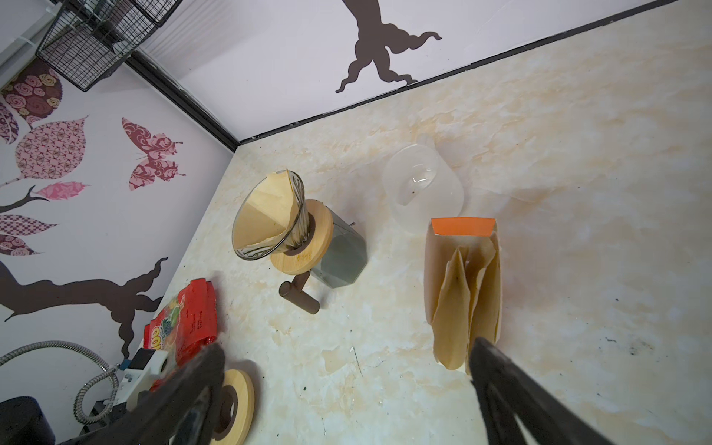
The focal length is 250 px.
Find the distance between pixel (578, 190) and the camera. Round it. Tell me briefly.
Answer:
Pixel (578, 190) is at a depth of 28 cm.
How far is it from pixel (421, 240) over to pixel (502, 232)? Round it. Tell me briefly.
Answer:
Straight-line distance, pixel (421, 240) to pixel (502, 232): 10 cm.
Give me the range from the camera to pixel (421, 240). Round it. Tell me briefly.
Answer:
The depth of pixel (421, 240) is 36 cm.
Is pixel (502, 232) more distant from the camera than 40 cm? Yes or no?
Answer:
No.
